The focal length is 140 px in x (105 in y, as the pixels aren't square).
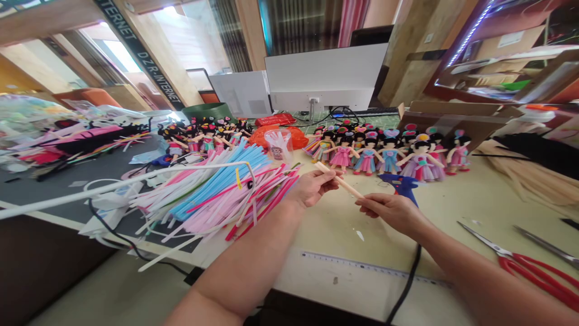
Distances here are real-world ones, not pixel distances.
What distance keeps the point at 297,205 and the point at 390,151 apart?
336 mm

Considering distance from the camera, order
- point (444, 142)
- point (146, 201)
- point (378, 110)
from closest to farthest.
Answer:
point (146, 201) → point (444, 142) → point (378, 110)

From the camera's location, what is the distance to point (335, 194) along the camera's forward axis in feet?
1.267

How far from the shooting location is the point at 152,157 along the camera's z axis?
2.159 feet

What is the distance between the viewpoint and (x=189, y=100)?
10.318 feet

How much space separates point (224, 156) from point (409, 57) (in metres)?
2.266

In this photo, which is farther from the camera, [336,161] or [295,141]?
[295,141]

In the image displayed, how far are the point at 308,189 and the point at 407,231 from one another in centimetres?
17.6

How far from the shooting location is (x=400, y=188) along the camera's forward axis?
1.045 feet

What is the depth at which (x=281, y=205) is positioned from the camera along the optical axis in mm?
268

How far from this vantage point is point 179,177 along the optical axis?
396 millimetres

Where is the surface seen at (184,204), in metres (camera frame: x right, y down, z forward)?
(-0.221, 0.115, 0.301)

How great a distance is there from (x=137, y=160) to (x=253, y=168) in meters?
0.624

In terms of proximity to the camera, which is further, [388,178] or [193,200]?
[388,178]

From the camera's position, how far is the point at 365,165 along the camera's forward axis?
0.422 m

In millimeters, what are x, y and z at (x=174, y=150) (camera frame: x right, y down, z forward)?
(-470, -74, 586)

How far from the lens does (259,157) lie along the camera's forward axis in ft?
1.472

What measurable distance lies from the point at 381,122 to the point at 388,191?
1.993 feet

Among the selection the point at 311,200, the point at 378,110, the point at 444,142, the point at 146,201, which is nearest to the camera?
the point at 311,200

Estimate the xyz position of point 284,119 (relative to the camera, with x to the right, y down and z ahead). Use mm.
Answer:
(-22, -341, 838)

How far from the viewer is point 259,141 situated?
56.3 cm

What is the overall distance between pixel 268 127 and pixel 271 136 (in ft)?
0.677
